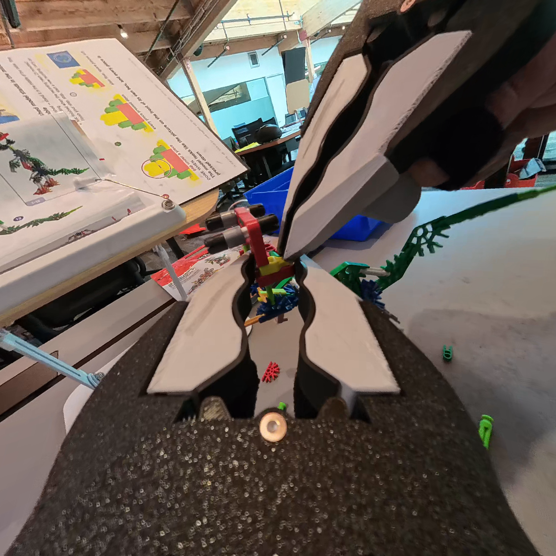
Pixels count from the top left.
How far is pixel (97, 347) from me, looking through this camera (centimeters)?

Pixel (97, 347) sits about 39.2 cm away.

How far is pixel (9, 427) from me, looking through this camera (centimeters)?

Pixel (9, 427) sits about 30.1 cm away.

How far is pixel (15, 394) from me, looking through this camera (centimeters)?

Pixel (15, 394) sits about 35.5 cm away.

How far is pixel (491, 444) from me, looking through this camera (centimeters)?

Pixel (491, 444) sits about 15.2 cm away.

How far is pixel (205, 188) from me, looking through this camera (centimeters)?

Pixel (205, 188) sits about 26.7 cm away.

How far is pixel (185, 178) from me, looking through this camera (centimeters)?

Pixel (185, 178) sits about 26.6 cm away.

